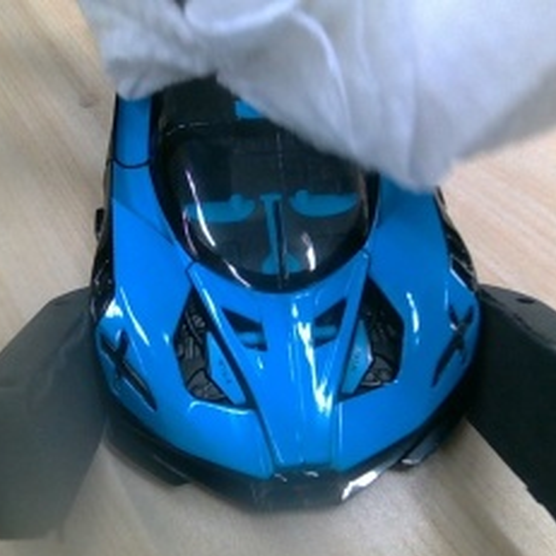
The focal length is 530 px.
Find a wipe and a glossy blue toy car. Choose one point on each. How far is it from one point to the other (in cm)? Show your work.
Wipe: pixel (407, 83), depth ≈ 7.1 cm
Glossy blue toy car: pixel (285, 304), depth ≈ 7.7 cm
Offset across the image ≈ 3.4 cm
Depth offset = 7.7 - 7.1 = 0.6 cm
Total distance = √(offset across the image² + depth offset²) = √(3.4² + 0.6²) = 3.5 cm
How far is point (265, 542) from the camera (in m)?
0.09
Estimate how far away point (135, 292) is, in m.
0.08
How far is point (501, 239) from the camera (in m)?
0.12
